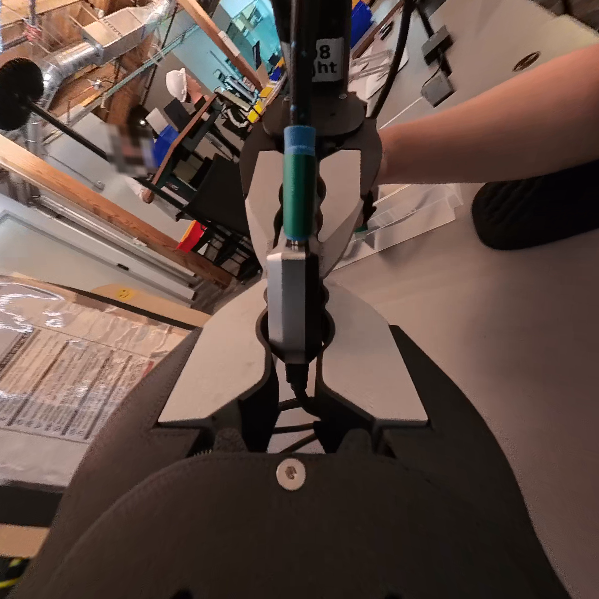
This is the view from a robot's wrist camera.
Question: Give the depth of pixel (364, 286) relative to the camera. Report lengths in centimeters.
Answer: 44.3

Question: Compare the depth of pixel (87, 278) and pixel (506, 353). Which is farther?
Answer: pixel (87, 278)

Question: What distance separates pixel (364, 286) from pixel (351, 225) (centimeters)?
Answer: 30.8

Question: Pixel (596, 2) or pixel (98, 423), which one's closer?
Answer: pixel (98, 423)

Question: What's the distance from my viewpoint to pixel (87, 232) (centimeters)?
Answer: 390.4

